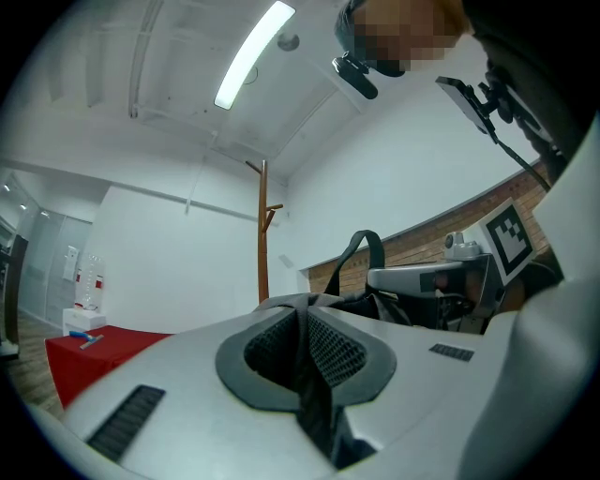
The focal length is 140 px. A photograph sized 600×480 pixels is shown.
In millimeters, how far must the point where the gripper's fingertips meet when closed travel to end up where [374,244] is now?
102

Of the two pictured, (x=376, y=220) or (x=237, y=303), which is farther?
(x=237, y=303)

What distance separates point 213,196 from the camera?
1525 millimetres

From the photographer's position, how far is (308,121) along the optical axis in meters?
1.552

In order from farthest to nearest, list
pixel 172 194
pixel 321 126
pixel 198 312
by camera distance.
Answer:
1. pixel 321 126
2. pixel 172 194
3. pixel 198 312

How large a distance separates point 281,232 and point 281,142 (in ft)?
4.502

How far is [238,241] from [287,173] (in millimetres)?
1472

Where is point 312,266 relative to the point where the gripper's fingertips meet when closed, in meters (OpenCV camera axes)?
(0.124, 0.294, 1.610)

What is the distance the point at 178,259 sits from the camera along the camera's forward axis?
110.8 centimetres

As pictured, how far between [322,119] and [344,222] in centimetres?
141.8

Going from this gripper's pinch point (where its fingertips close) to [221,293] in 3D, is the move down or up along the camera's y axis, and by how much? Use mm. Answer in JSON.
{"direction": "down", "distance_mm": 505}

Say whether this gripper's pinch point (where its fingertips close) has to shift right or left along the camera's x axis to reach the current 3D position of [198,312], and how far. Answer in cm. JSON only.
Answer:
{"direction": "left", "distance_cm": 97.2}

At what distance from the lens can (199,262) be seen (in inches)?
48.61

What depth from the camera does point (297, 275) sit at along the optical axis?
183.4 centimetres

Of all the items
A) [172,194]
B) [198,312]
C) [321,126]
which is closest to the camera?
[198,312]

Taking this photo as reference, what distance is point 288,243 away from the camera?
6.764 ft

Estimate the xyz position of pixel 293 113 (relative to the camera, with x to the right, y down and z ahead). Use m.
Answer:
(-0.108, -1.670, 1.539)

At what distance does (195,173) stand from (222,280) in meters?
1.348

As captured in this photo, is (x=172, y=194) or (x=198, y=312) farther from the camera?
(x=172, y=194)

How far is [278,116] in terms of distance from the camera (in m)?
1.551

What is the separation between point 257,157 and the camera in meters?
2.037

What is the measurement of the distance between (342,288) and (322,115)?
2.139 meters

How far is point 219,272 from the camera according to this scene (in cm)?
133.5

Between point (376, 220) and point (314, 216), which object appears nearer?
point (376, 220)

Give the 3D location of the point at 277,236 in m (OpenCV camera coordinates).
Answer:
(-0.350, -0.026, 1.972)

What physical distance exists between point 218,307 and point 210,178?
1.530 m

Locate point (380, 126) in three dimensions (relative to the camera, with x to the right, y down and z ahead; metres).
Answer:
(0.856, -1.234, 1.197)
